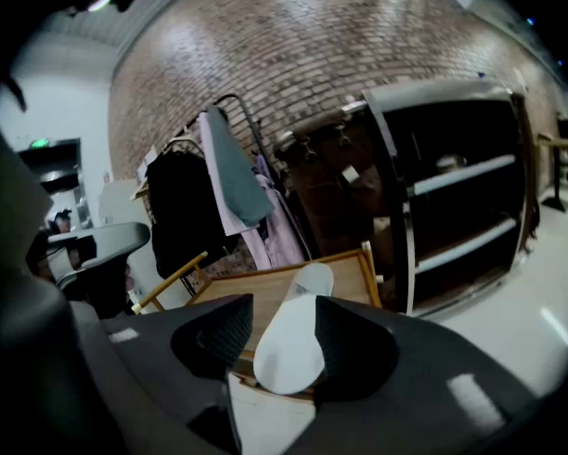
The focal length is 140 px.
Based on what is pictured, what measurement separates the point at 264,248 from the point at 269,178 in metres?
0.314

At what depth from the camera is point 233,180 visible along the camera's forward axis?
41.7cm

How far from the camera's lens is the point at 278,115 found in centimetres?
71.3

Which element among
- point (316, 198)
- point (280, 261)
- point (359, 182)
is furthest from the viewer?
point (280, 261)

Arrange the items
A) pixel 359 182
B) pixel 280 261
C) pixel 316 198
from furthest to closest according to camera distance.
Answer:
pixel 280 261
pixel 316 198
pixel 359 182

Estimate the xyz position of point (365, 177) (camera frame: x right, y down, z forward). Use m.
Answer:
(0.207, -0.127, 0.317)

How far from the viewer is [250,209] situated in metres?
0.431

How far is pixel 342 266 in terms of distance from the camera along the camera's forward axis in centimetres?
35.4

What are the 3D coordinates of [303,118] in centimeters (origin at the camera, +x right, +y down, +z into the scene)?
(11.0, -63.6, 69.1)

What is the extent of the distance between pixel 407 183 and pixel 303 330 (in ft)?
1.500

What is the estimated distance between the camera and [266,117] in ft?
2.399

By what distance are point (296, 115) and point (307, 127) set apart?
0.526m

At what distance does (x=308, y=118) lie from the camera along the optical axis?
68.4cm

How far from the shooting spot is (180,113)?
0.825 meters

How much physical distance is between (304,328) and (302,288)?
9.1 centimetres

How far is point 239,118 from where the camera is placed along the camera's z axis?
0.763m

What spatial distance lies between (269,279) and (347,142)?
483mm

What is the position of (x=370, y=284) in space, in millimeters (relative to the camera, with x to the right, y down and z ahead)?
(178, 118, 250)

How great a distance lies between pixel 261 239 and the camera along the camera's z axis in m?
0.631

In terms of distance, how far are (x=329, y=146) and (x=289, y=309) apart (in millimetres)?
423

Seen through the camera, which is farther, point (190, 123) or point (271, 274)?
point (190, 123)

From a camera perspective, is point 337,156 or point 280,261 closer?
point 337,156

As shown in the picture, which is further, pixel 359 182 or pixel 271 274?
pixel 271 274
